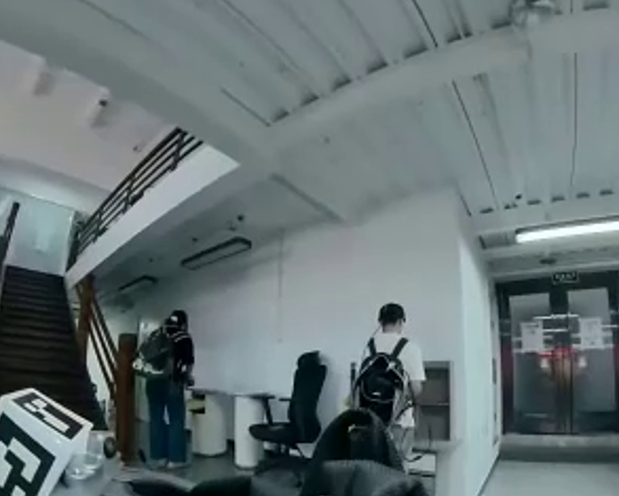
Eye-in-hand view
| the surface at column 427, row 216 camera distance | 8.8 ft. |
| estimated depth of the surface at column 372, row 125 | 7.2 ft. |
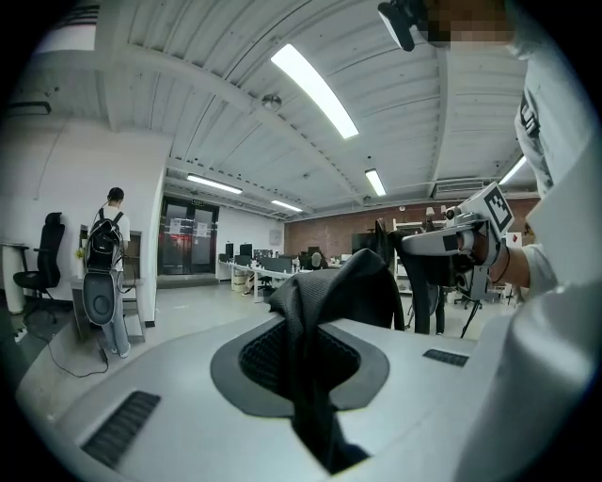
| the surface at column 399, row 185 camera distance | 10.2 ft. |
| estimated depth of the surface at column 372, row 231 | 12.8 ft. |
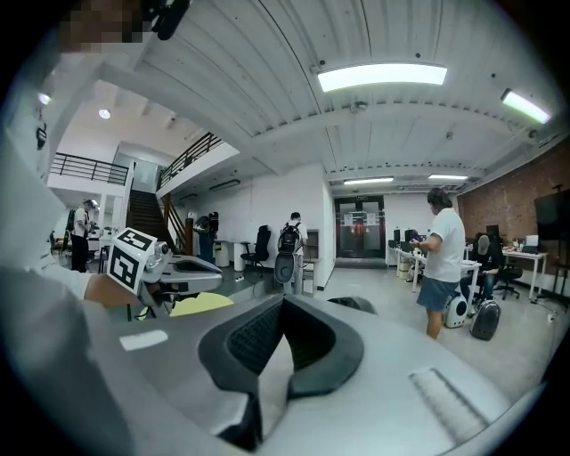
| the surface at column 200, row 177 camera distance | 9.5 ft. |
| estimated depth of the surface at column 401, row 168 | 8.4 ft. |
